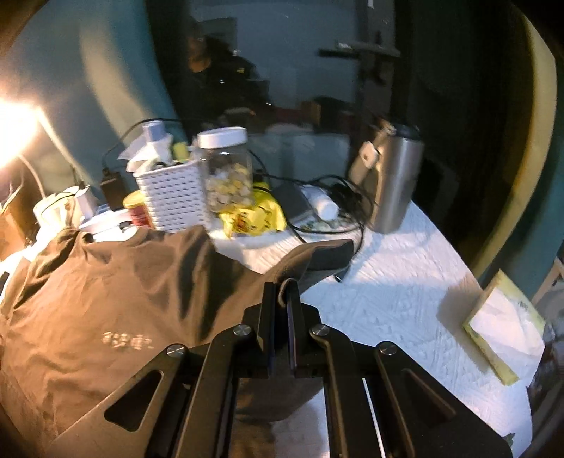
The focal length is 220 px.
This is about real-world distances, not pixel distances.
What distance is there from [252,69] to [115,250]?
387 millimetres

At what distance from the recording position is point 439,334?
0.171 metres

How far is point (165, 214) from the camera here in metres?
0.296

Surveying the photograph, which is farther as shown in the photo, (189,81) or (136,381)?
(189,81)

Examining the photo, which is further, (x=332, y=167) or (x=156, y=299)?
(x=332, y=167)

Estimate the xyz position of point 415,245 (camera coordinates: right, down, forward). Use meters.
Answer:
(0.206, 0.023, 0.283)

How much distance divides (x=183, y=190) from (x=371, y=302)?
0.279 m

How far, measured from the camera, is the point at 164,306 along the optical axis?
19.8 cm

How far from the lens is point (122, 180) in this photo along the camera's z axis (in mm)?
332

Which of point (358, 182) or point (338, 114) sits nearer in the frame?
point (358, 182)

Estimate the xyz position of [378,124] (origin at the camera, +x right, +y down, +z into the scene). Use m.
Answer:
(0.125, -0.134, 0.231)

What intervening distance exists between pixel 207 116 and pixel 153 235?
230mm

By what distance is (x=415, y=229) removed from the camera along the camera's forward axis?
1.029ft

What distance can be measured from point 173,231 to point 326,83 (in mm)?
401

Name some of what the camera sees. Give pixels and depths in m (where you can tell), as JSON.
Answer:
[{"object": "white-covered table", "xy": [405, 282], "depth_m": 0.235}, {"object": "jar", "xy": [227, 173], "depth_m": 0.282}, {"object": "tissue pack", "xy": [500, 327]}, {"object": "steel tumbler", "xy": [394, 183], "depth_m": 0.255}, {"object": "T-shirt", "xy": [105, 299], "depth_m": 0.211}]

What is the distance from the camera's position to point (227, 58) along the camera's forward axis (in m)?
0.294

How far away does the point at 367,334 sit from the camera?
0.188 m

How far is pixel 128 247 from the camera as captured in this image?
256 mm
